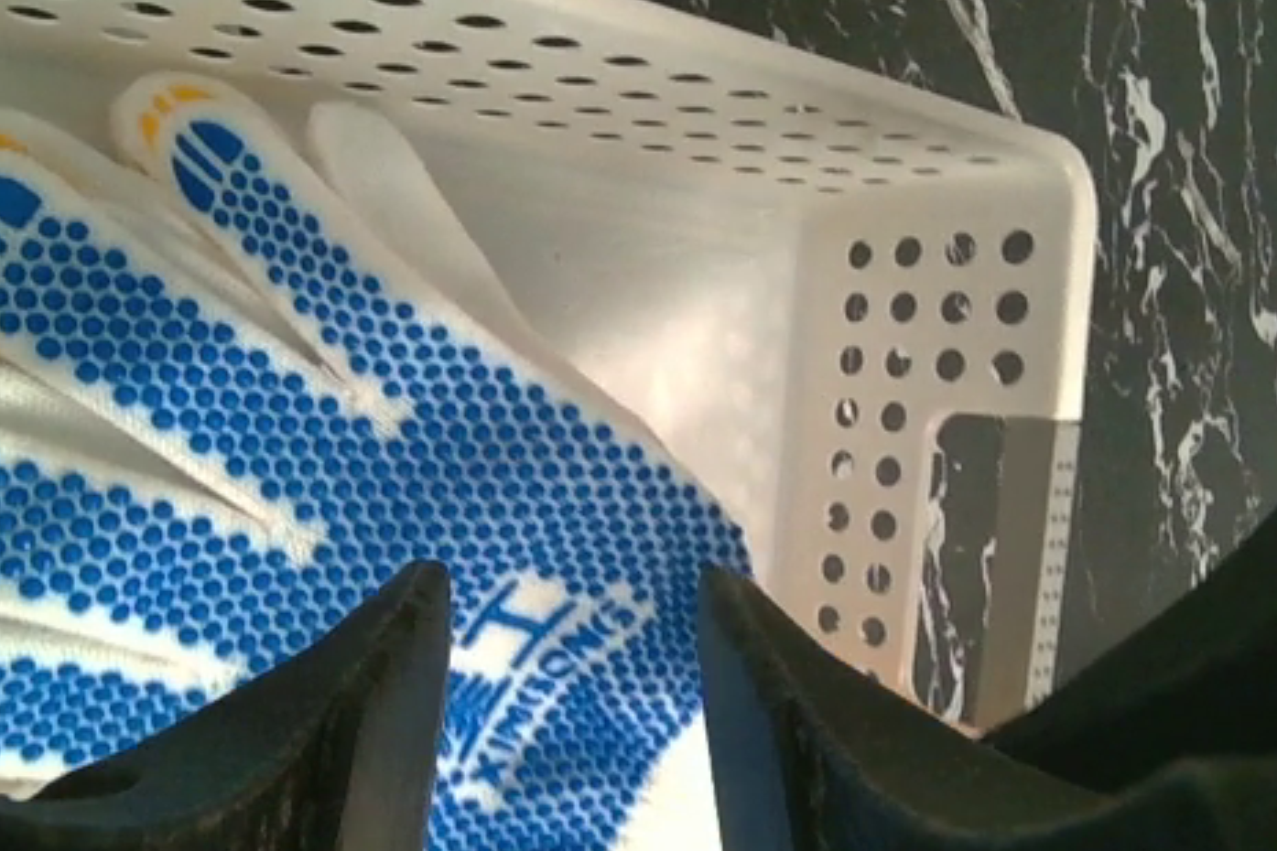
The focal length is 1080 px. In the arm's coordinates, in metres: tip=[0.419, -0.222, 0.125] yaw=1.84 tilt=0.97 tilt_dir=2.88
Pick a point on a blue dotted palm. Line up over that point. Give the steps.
Blue dotted palm: pixel (429, 443)
Where the gripper would land: (406, 538)
Error right in the image ≈ 0.005 m
Error up in the image ≈ 0.016 m
Image right, in the arm's axes = (cos(yaw), sin(yaw)) = (cos(1.84), sin(1.84)) = (-0.266, 0.964)
Image up, in the arm's axes = (-sin(yaw), cos(yaw)) = (-0.964, -0.266)
Move = error right · image right + error up · image up = 0.005 · (-0.266, 0.964) + 0.016 · (-0.964, -0.266) = (-0.017, 0.001) m
Target = tip + move = (0.419, -0.222) + (-0.017, 0.001) = (0.402, -0.221) m
Distance to move = √((-0.017)² + 0.001²) = 0.017 m
Lined up already (within 0.02 m)? 0.017 < 0.02, so yes
